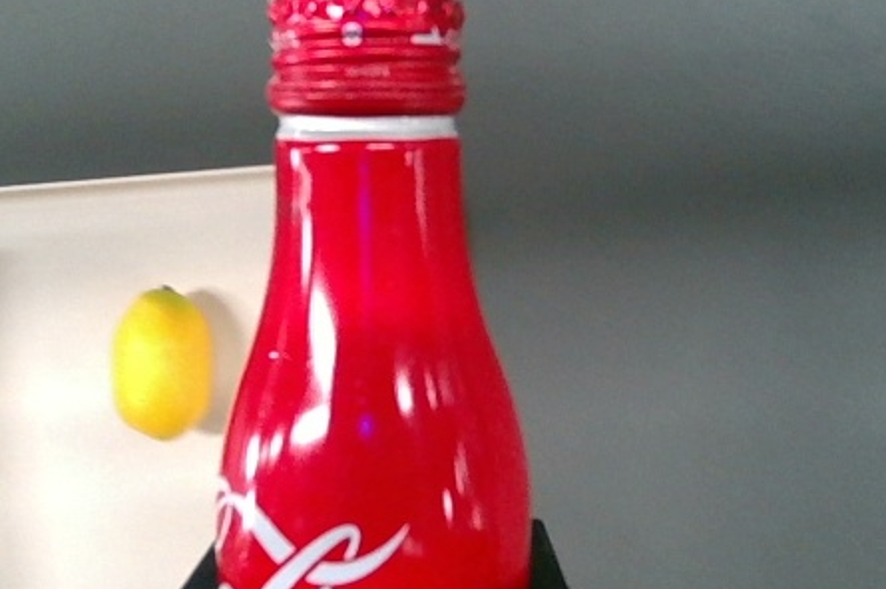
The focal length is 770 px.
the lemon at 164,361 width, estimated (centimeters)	4.9
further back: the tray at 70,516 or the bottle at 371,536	tray
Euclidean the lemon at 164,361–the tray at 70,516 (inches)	5.9
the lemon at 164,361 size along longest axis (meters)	0.077
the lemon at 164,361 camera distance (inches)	14.8
